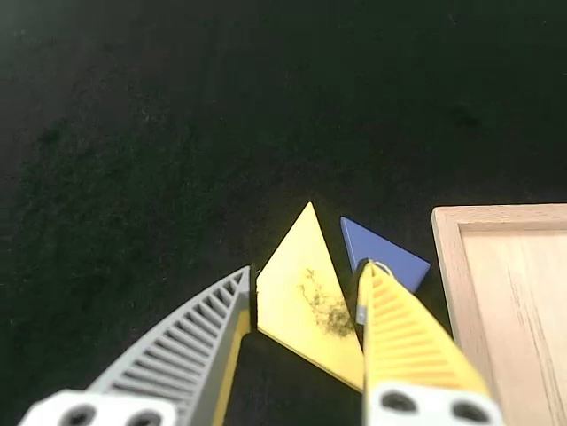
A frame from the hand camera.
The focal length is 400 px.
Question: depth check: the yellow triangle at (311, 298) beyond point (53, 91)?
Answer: no

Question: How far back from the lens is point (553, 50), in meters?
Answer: 0.260 meters

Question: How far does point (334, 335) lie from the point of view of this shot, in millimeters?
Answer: 167 millimeters

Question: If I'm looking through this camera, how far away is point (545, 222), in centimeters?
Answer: 18.8 centimeters

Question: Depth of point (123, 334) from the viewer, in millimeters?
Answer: 186 millimeters

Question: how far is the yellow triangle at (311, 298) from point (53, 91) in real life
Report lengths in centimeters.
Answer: 25.4 centimeters

